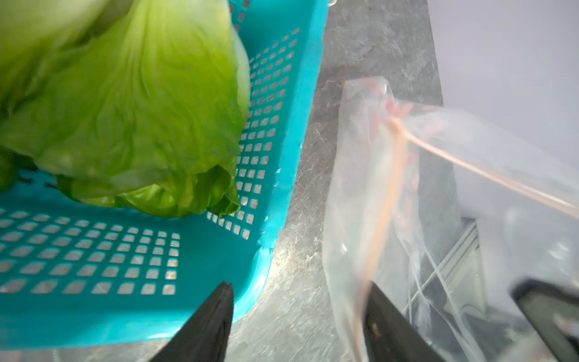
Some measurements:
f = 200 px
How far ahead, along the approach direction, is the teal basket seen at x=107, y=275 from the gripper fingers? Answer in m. 0.017
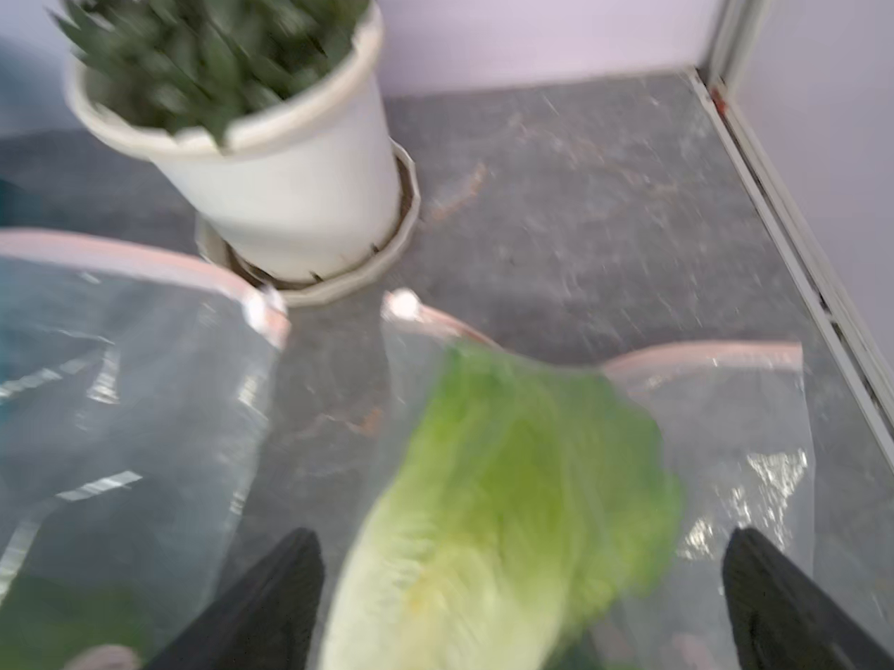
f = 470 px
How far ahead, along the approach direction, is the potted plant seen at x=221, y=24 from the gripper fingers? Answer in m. 0.179
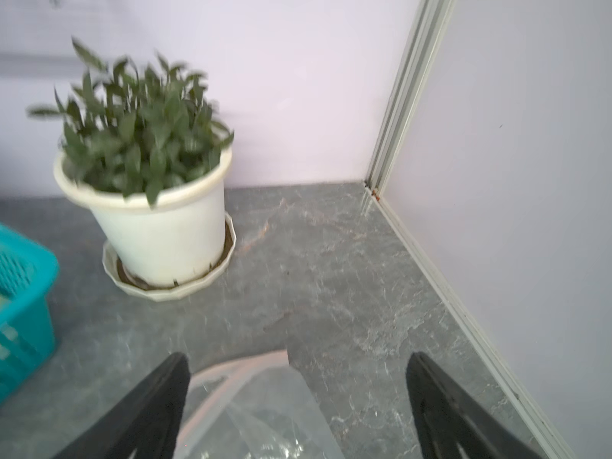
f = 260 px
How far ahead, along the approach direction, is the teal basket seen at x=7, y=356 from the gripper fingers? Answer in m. 0.081
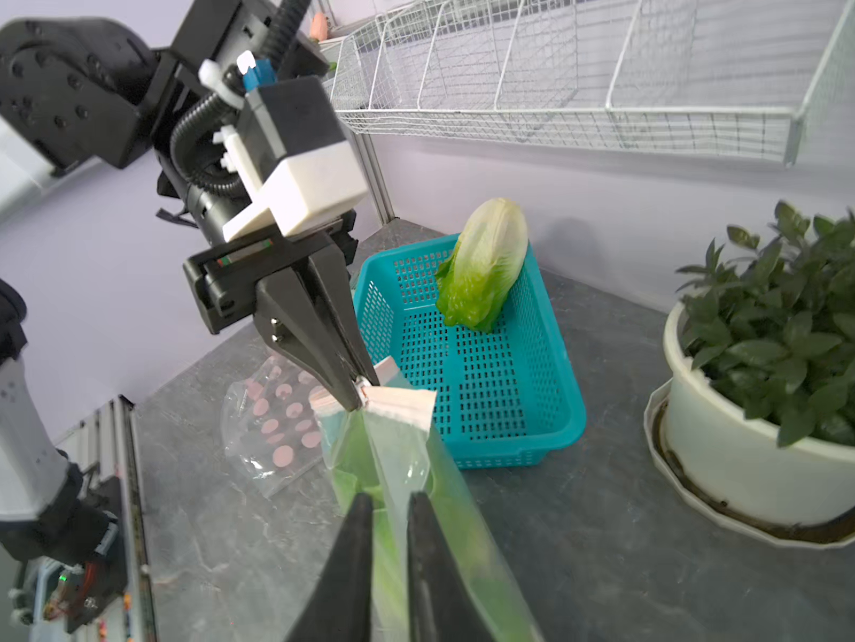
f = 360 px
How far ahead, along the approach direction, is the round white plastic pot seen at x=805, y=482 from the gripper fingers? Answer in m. 0.118
